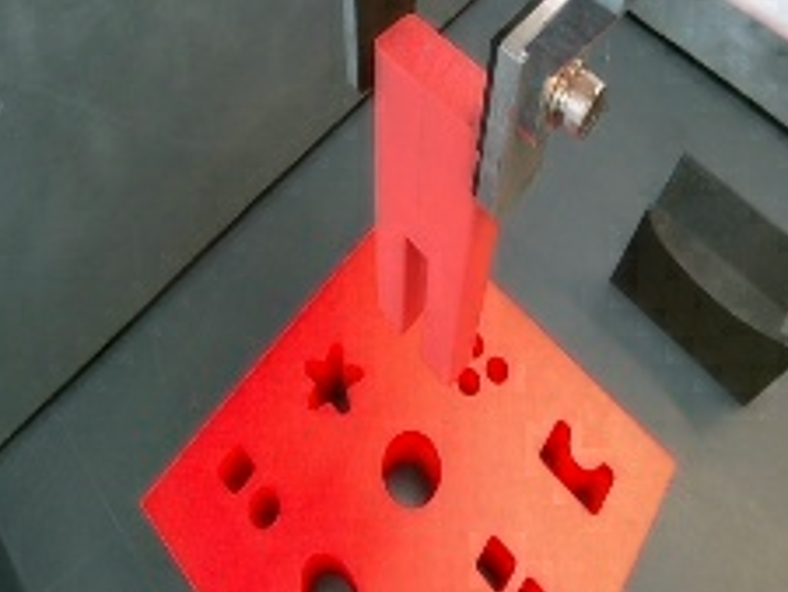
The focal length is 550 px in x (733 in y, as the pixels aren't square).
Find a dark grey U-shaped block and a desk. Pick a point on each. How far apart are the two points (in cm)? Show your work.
Dark grey U-shaped block: pixel (716, 267), depth ≈ 45.1 cm
Desk: pixel (754, 530), depth ≈ 36.8 cm
Difference in the image plane ≈ 13.1 cm
Depth difference = 45.1 − 36.8 = 8.3 cm
Distance = √(difference in the image plane² + depth difference²) = √(13.1² + 8.3²) = 15.5 cm
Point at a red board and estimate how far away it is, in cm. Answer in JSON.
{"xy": [422, 460], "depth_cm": 35.5}
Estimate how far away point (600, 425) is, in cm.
34.4
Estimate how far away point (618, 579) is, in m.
0.307
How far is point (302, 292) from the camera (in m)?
0.431
